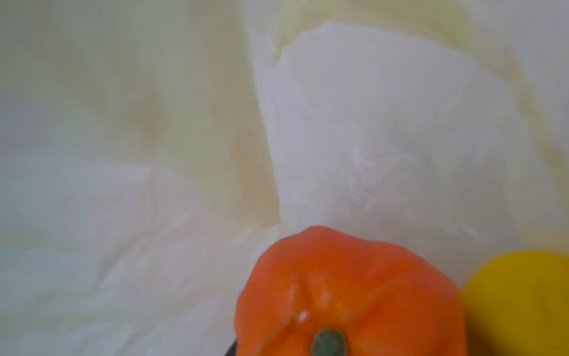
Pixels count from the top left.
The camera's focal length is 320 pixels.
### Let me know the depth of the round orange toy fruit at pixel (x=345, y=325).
6.7 centimetres.

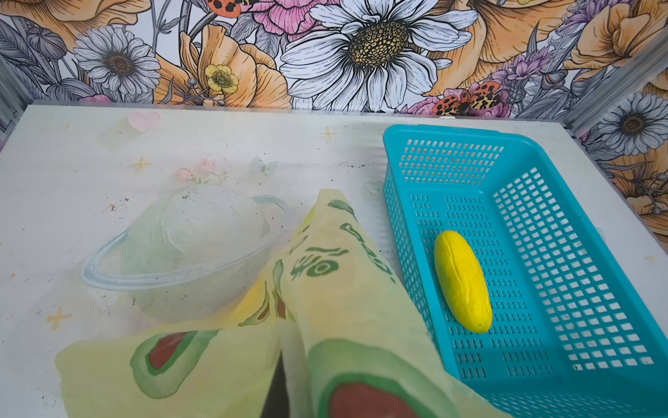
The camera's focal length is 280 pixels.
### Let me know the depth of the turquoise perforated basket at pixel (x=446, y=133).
45.6 centimetres.

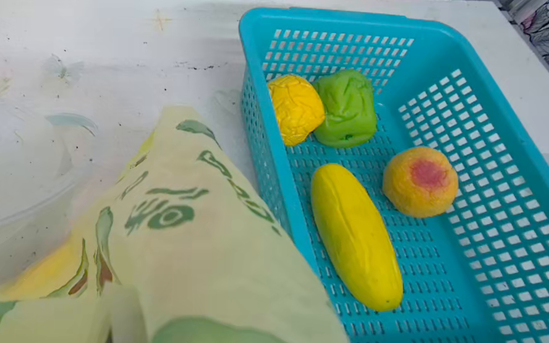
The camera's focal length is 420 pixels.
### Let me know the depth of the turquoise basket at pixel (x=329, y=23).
46.4 centimetres.

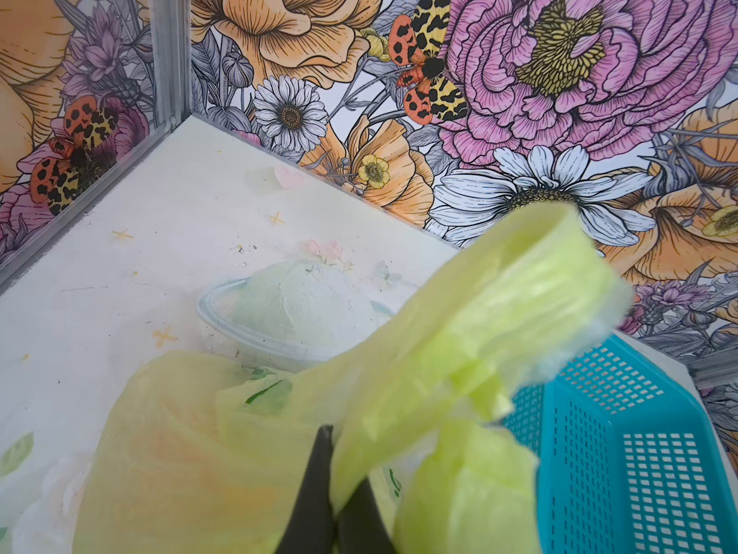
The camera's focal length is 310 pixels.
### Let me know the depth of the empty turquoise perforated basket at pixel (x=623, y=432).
53.4 centimetres.

